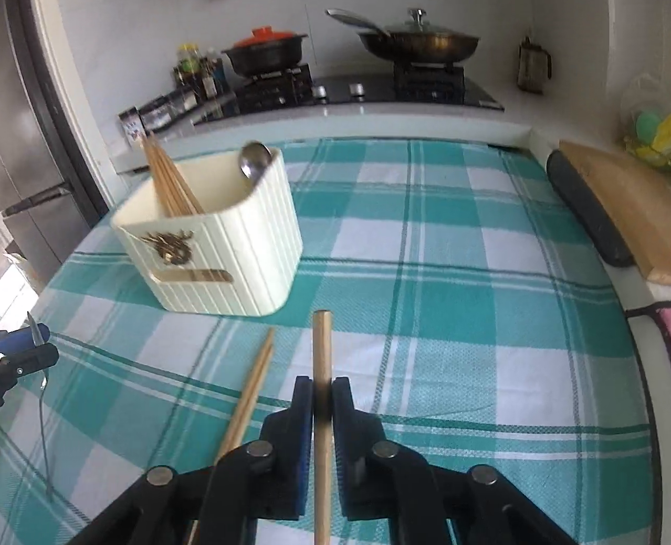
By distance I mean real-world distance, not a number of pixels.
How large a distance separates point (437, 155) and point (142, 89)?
889 mm

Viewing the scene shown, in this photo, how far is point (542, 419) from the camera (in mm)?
196

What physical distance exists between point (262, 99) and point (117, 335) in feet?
2.332

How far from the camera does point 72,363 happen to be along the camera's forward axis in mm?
283

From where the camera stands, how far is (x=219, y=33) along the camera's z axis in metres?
0.893

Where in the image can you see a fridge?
(11, 136)

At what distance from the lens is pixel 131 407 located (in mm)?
242

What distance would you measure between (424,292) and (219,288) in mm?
194

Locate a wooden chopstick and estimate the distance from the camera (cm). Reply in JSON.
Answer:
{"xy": [321, 356], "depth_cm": 12.1}

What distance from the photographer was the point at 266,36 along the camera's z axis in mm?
675

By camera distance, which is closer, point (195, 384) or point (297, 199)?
point (195, 384)

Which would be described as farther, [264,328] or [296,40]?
[296,40]

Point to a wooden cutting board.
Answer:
(641, 220)

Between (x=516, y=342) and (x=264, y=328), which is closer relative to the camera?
(x=516, y=342)

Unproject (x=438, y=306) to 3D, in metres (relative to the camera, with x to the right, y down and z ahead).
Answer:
(0.097, 0.030, 0.292)

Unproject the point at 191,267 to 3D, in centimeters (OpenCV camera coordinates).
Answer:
(-12.7, -0.6, 26.6)

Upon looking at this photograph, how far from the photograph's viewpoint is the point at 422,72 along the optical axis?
2.186ft

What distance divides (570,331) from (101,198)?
1.031 m

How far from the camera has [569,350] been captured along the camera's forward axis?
234 mm

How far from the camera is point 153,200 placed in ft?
1.014
